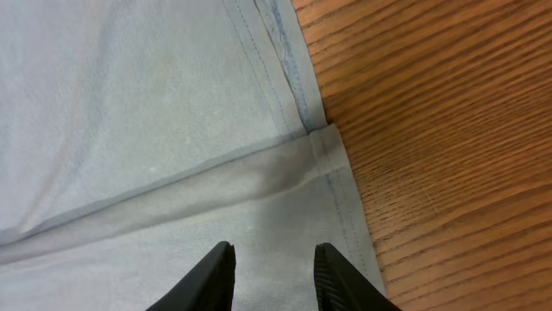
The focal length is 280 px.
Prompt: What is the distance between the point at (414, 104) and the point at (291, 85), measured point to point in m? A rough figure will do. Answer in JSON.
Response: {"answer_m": 0.07}

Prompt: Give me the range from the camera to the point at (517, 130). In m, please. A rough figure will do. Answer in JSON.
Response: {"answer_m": 0.15}

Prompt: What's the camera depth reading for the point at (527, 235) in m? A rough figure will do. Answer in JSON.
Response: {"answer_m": 0.16}

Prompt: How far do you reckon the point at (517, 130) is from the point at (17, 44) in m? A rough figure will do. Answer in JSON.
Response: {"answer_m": 0.29}

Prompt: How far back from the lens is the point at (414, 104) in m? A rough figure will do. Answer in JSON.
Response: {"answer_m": 0.15}

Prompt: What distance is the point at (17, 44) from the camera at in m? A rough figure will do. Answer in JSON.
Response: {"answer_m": 0.17}

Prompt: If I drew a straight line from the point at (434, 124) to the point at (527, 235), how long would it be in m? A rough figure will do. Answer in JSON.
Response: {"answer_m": 0.09}

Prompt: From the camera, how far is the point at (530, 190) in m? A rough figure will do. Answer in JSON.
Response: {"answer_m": 0.16}

